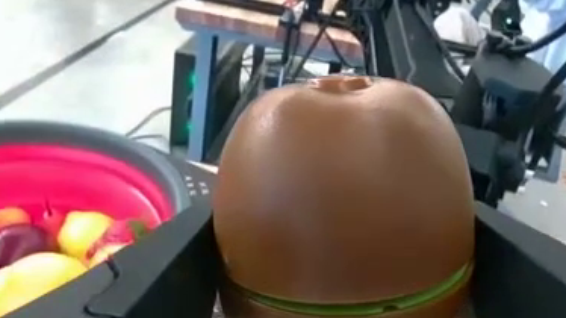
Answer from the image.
Estimate depth: the surface at (258, 167). (Unit: millimetres) Number only.
84
Which one is farther, camera-wise: the surface at (229, 61) or the surface at (379, 306)?
surface at (229, 61)
Which of the two, the surface at (50, 94) or the surface at (488, 146), is further from the camera?
surface at (50, 94)
Work out how far the surface at (509, 84) is from the camera's viewpoint. (Unit: millimetres) Number only.
328
From the camera, how far is the surface at (317, 246)? (Unit: millimetres) Number only.
79
How far would I have to move to get from the surface at (50, 94) to the surface at (229, 61) in a straight line? (Unit: millimetres) Number only.
1141
